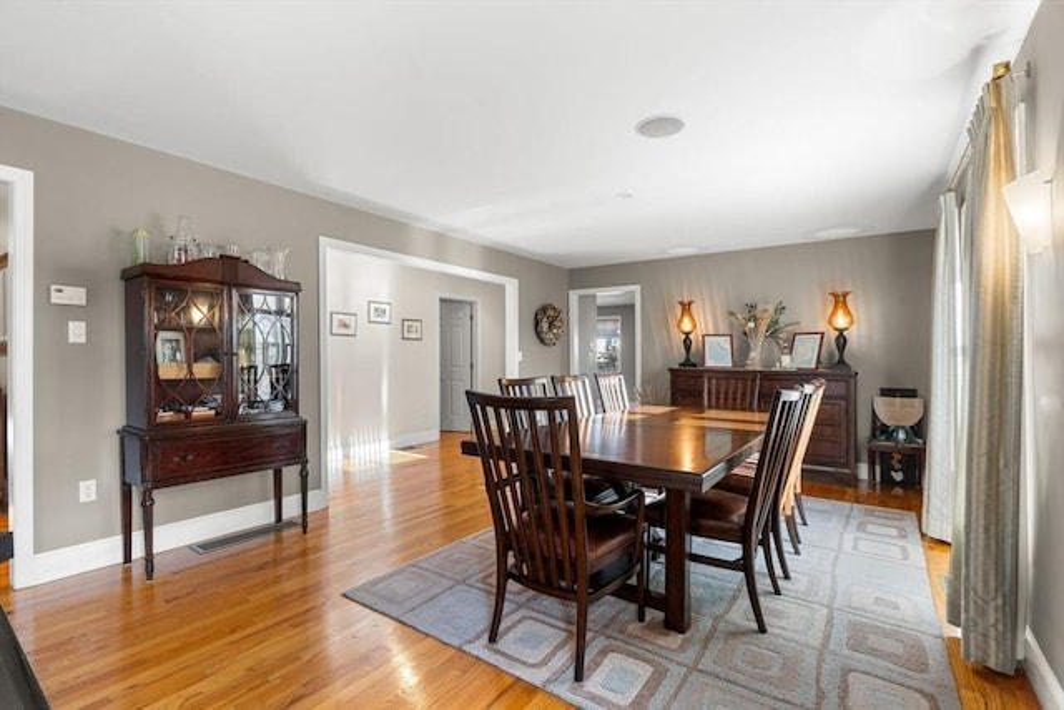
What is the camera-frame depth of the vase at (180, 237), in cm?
297.9
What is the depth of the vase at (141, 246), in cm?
285.7
